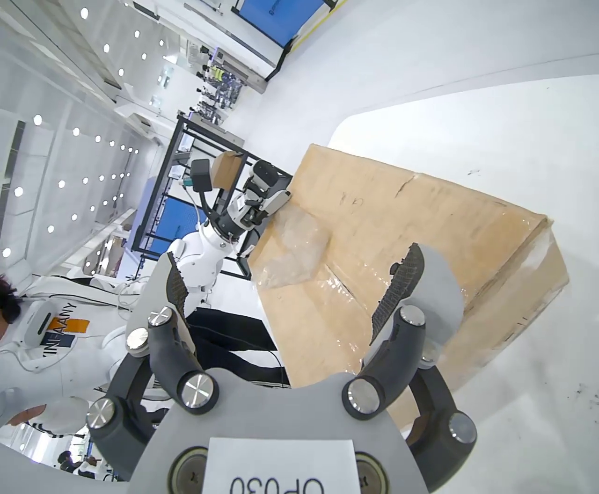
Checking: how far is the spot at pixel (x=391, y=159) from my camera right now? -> about 418 millimeters
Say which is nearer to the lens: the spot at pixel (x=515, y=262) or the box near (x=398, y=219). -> the spot at pixel (x=515, y=262)
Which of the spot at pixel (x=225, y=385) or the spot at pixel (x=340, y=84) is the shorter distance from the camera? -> the spot at pixel (x=225, y=385)
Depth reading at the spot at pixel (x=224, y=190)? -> about 1299 millimeters
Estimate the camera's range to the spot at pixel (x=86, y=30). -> about 2773 millimeters
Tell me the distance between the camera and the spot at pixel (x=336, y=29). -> about 2549 millimeters
